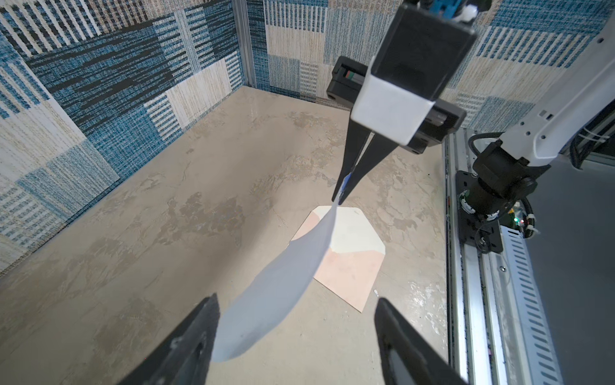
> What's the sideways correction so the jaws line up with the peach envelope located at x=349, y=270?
10.1 cm right.
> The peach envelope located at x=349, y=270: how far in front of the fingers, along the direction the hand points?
21.9 cm forward.
